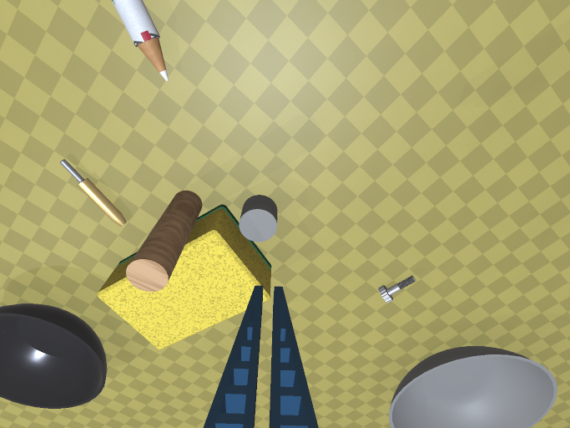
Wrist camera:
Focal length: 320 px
the plug at 96,196 observed depth ... 22.8 cm.
more distant: the cylinder at 164,243 or the bolt at 394,288 ... The bolt.
the sponge at 194,283 camera range ... 22.6 cm.
distance camera to the bowl at 41,356 ... 31.0 cm.
the surface at 116,19 camera range ... 18.4 cm.
viewer distance to the surface at 217,101 ... 20.6 cm.
